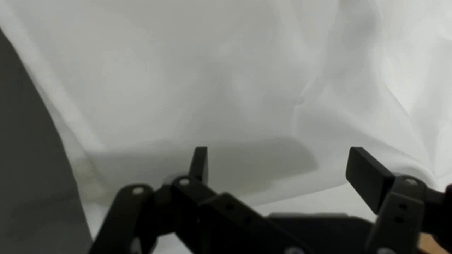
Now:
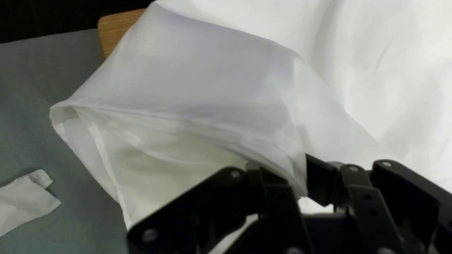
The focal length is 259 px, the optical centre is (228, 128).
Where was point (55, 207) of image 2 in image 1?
out of view
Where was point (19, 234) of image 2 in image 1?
out of view
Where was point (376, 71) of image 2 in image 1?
[412, 34]
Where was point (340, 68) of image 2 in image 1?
[384, 28]
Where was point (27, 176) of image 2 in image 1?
out of view
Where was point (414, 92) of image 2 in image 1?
[440, 57]
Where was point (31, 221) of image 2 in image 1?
out of view
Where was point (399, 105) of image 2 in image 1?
[431, 70]
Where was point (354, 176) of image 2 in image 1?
on the gripper
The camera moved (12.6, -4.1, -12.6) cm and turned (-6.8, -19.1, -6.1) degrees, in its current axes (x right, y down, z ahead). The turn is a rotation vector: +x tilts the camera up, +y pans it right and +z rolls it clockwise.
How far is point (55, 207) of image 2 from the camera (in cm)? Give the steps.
In image 1: out of view, so can't triangulate
Depth ~ 67.1 cm
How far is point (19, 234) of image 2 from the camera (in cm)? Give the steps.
In image 1: out of view, so can't triangulate
Depth ~ 68.3 cm
